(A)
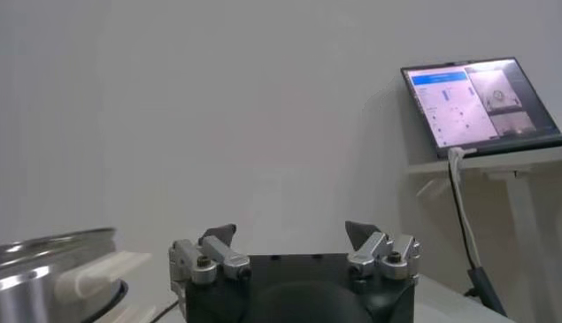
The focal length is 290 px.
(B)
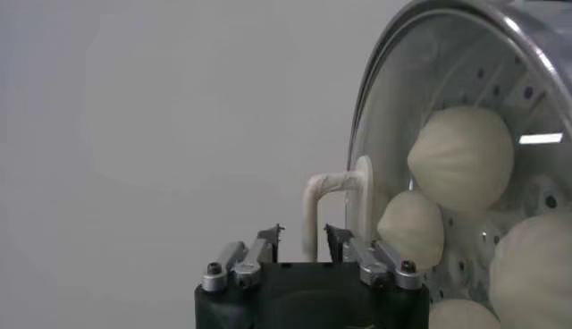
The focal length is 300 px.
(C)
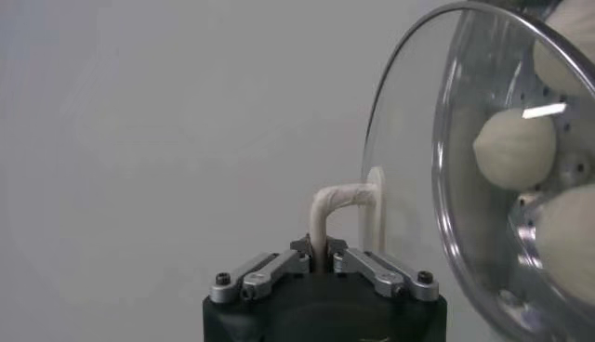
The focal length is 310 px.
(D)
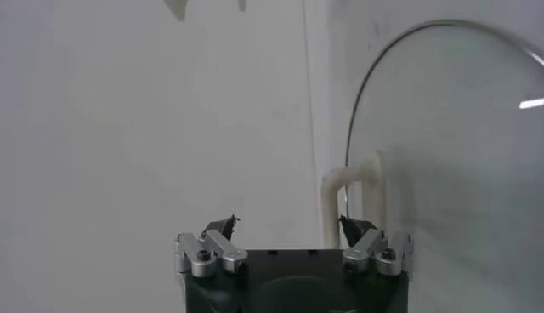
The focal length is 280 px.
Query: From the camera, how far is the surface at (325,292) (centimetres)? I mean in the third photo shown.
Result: 15.5
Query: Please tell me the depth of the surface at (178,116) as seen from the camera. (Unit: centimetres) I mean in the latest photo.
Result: 55.8
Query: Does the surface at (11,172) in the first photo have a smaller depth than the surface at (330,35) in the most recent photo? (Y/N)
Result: N
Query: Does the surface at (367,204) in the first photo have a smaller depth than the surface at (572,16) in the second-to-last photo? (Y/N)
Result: N
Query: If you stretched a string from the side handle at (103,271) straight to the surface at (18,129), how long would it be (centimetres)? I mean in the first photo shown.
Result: 58.4
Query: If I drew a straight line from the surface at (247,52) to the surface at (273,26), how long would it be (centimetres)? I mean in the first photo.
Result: 9.4
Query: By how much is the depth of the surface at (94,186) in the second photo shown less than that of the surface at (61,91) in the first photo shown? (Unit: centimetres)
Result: 11.9
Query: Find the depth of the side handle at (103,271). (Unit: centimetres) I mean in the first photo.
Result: 25.4
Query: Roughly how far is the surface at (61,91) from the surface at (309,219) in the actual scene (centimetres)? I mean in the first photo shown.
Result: 63.3
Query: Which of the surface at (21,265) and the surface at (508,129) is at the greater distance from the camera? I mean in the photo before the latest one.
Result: surface at (21,265)
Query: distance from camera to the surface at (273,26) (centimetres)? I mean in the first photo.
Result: 72.4
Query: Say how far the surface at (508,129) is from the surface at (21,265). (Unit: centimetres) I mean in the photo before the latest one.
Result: 78.1
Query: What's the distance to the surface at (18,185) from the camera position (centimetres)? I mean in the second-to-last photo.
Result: 55.3
